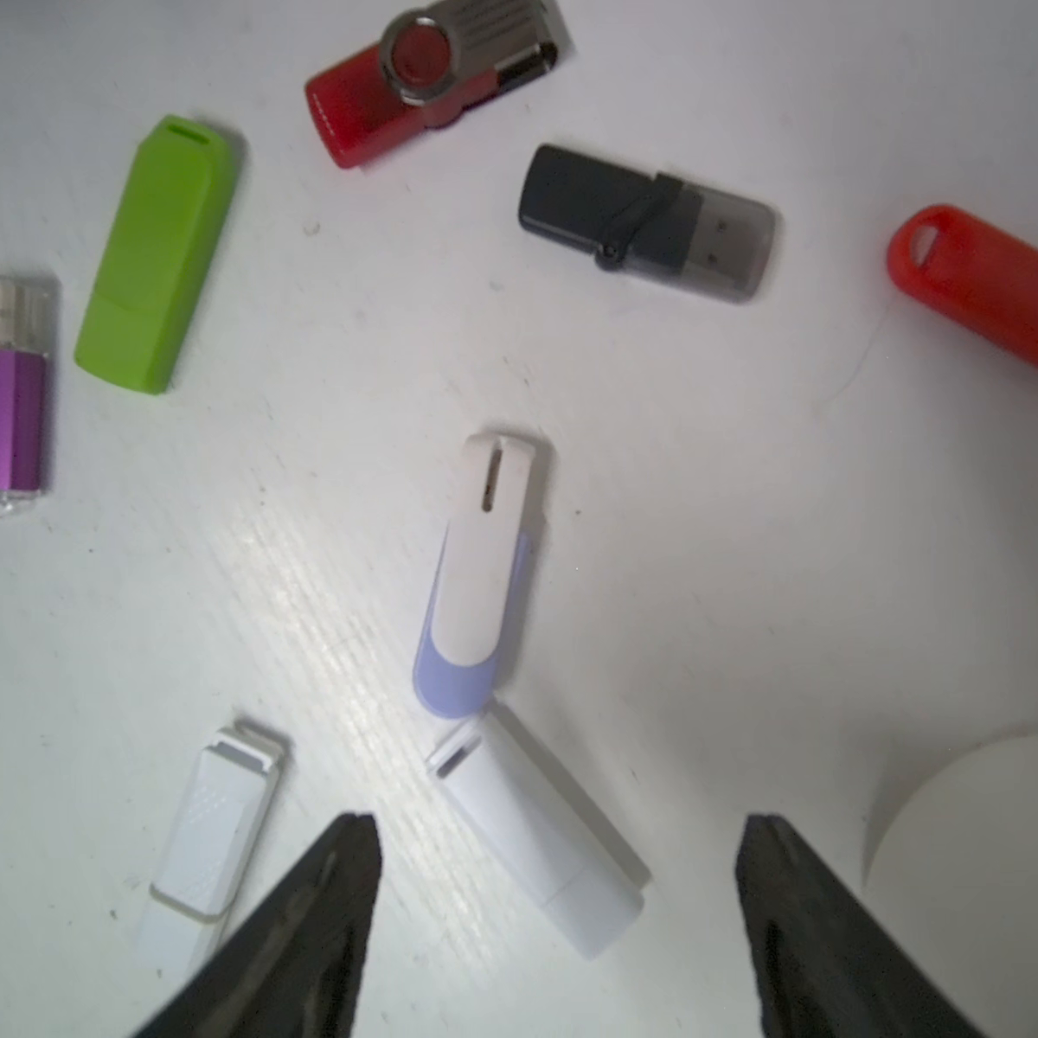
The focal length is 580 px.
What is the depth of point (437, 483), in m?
0.135
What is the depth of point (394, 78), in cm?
12.4
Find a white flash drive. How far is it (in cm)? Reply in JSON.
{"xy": [511, 805], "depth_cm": 13.3}
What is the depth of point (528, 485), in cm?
13.0
